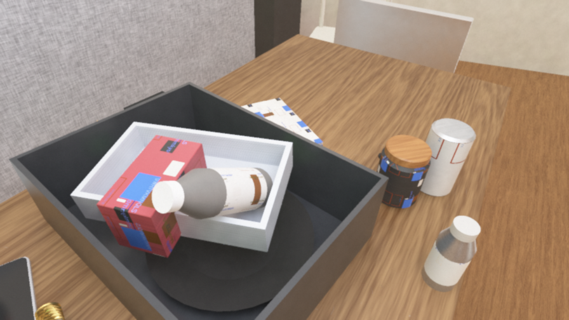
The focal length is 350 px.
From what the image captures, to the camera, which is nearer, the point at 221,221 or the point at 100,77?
the point at 221,221

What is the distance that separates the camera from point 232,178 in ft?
1.262

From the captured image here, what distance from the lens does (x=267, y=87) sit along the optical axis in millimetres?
891

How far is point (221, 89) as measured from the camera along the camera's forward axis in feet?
2.872

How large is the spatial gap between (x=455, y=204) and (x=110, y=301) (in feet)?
1.772

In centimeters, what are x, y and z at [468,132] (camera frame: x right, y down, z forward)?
(28.6, -4.3, 54.3)

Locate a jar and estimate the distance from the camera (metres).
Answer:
[404,169], 0.526 metres

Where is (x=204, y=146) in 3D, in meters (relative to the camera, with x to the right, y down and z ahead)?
(-0.121, -0.020, 0.526)

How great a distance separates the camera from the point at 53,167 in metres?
0.506

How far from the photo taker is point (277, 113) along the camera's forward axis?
0.720m

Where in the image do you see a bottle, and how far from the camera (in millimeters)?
(451, 254), 421 millimeters

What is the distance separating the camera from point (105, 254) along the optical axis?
1.160 feet

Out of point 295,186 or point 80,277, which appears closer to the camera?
point 80,277

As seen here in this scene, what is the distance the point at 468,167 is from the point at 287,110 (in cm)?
37.0

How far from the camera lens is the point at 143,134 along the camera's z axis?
1.767 feet

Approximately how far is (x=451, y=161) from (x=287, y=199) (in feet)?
0.870

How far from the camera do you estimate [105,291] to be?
0.451m

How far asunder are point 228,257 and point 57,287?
220 mm

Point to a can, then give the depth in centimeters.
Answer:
(446, 154), 54.5 centimeters

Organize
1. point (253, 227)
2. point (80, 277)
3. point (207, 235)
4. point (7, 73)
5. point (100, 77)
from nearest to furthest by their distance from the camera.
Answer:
point (253, 227), point (207, 235), point (80, 277), point (7, 73), point (100, 77)
